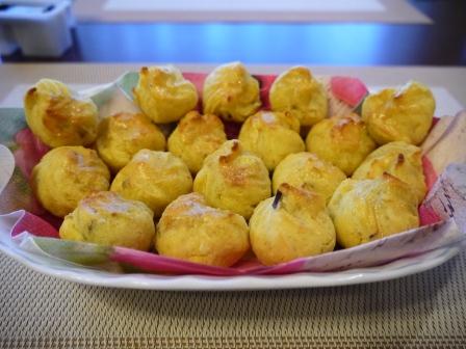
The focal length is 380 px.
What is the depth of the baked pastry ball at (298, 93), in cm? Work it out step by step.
Edge pixels: (302, 66), (303, 126)
Physical span ≈ 4.7 cm
Span in pixels = √((303 − 302)² + (126 − 66)²) = 60 px
Depth = focal length × physical span ÷ span in pixels = 380 × 4.7 ÷ 60 = 29.8 cm
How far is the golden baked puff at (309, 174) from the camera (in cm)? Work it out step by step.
Edge pixels: (276, 166), (344, 179)
Physical span ≈ 4.1 cm
Span in pixels = √((344 − 276)² + (179 − 166)²) = 69 px
Depth = focal length × physical span ÷ span in pixels = 380 × 4.1 ÷ 69 = 22.6 cm
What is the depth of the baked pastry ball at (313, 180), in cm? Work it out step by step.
Edge pixels: (276, 166), (345, 179)
Physical span ≈ 4.1 cm
Span in pixels = √((345 − 276)² + (179 − 166)²) = 70 px
Depth = focal length × physical span ÷ span in pixels = 380 × 4.1 ÷ 70 = 22.3 cm
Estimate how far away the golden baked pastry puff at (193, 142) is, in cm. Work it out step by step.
Edge pixels: (216, 116), (178, 157)
Physical span ≈ 3.7 cm
Span in pixels = √((216 − 178)² + (157 − 116)²) = 56 px
Depth = focal length × physical span ÷ span in pixels = 380 × 3.7 ÷ 56 = 25.1 cm
